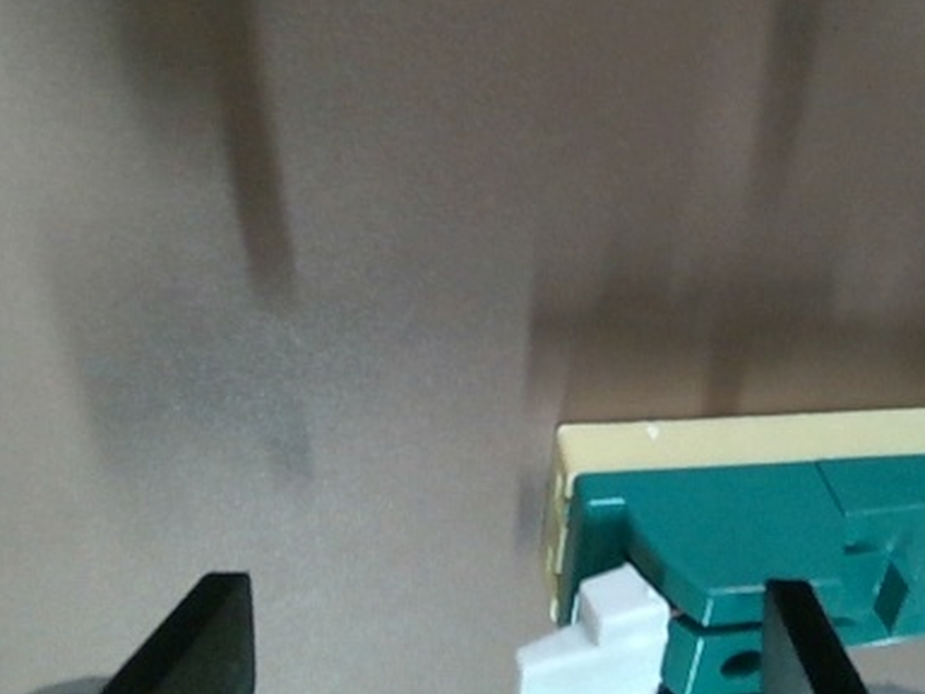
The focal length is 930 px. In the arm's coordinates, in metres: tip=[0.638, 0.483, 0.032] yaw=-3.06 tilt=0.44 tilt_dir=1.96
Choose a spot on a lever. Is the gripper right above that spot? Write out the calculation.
Lever: at (592, 659)
Where the gripper would land: (497, 458)
Offset right in the image ≈ 0.012 m
Offset up in the image ≈ -0.009 m
Image right, in the arm's axes = (cos(yaw), sin(yaw)) = (cos(-3.06), sin(-3.06)) = (-0.997, -0.082)
Image up, in the arm's axes = (-sin(yaw), cos(yaw)) = (0.082, -0.997)
Move = offset right · image right + offset up · image up = 0.012 · (-0.997, -0.082) + (-0.009) · (0.082, -0.997) = (-0.013, 0.008) m
Goal = tip + move = (0.638, 0.483) + (-0.013, 0.008) = (0.625, 0.491) m
Length of the move = √((-0.013)² + 0.008²) = 0.015 m
Lined up (within 0.02 m)? 0.015 < 0.02, so yes
